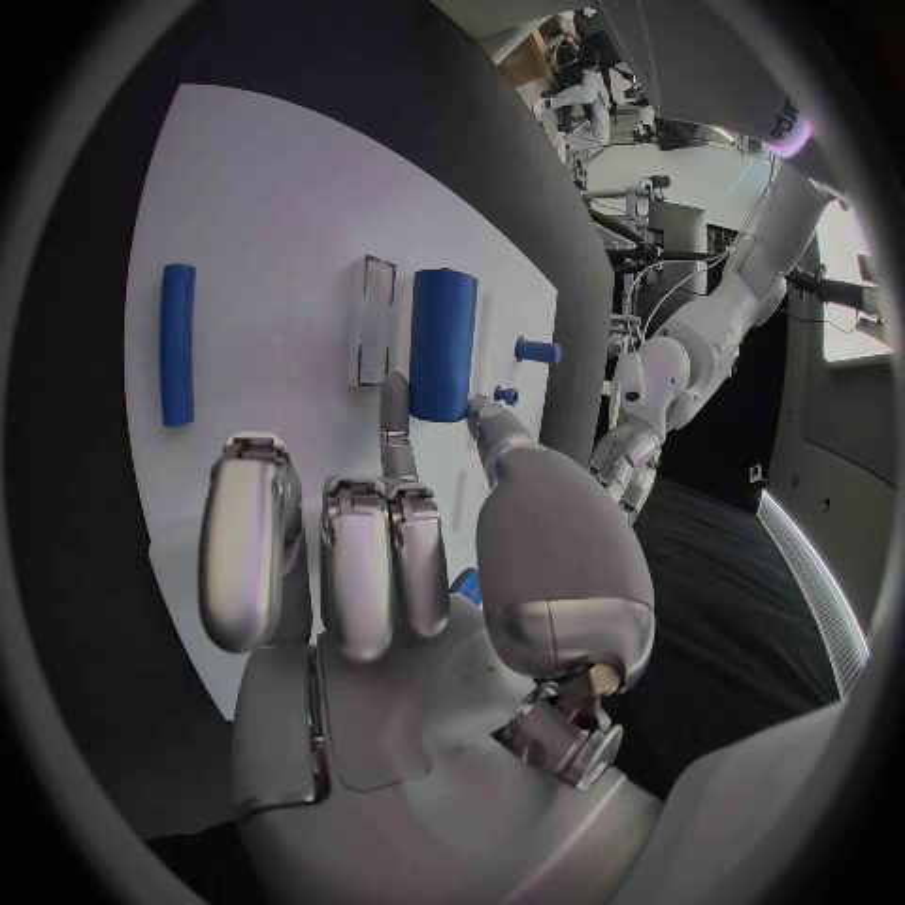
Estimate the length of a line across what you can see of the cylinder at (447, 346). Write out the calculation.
True size ≈ 3.0 cm
Opposite edges: (412, 344), (472, 348)
Size in the image = √((472 - 412)² + (348 - 344)²) = 60 px
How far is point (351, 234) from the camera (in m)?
0.111
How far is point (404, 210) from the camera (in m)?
0.127
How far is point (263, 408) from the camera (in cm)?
10.1
